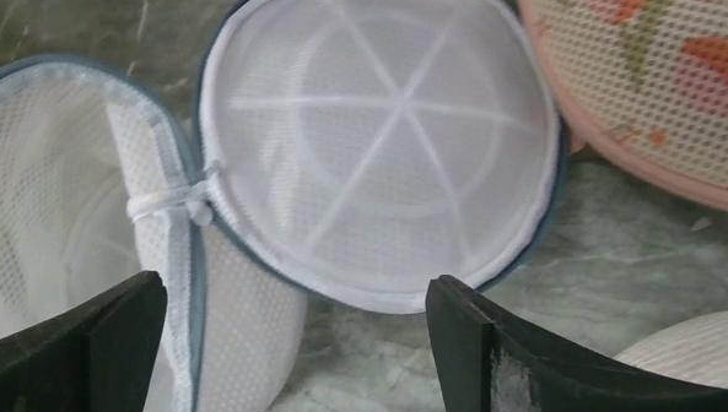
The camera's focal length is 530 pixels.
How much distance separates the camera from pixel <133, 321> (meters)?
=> 0.120
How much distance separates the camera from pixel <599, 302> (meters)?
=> 0.245
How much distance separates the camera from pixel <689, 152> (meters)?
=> 0.198
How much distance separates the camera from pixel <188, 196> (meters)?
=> 0.201
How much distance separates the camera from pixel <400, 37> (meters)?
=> 0.227
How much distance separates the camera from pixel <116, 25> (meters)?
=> 0.332
